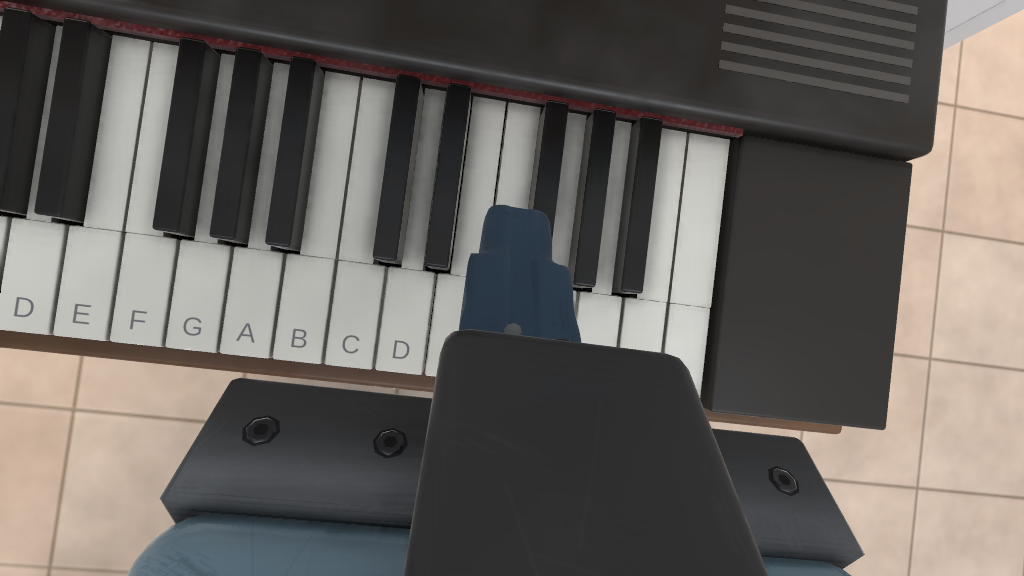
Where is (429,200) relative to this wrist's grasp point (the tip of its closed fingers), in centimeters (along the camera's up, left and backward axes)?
(2.7, 4.0, -6.7)

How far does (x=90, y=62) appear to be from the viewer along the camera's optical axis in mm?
202

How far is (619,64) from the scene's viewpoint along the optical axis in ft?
0.710

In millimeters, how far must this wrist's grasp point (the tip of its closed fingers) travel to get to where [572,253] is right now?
79

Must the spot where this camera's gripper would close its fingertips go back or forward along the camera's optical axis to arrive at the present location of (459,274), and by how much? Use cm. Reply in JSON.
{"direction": "forward", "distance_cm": 6.8}

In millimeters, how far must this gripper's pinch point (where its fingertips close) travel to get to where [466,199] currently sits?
77

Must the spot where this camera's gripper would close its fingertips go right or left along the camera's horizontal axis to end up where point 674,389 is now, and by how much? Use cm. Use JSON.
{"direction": "right", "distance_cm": 1.9}

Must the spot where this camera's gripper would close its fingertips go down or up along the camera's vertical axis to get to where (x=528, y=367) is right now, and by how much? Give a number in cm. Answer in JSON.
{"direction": "down", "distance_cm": 2.4}

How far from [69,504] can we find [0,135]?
105.0 cm

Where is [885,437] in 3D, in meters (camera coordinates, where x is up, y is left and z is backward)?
(-0.343, -0.857, -1.065)

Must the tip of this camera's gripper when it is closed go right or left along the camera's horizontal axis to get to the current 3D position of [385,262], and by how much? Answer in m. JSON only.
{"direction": "left", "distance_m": 0.063}

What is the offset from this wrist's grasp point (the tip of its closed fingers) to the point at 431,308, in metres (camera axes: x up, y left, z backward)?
(-0.026, 0.040, -0.072)

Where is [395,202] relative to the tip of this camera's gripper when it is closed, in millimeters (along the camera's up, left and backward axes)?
(24, 53, -54)

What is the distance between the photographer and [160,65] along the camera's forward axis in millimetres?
212

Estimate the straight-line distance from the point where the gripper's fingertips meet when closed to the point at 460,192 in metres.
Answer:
0.103

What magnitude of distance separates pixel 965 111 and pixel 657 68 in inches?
54.08

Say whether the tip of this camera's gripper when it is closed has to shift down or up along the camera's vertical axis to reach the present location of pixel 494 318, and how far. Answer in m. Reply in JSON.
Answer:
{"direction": "down", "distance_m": 0.022}

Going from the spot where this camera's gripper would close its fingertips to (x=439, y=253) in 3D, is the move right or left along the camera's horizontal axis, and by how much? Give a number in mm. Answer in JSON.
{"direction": "left", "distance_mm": 33}

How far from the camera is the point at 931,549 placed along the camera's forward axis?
1.072 m

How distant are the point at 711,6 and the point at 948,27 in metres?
0.502
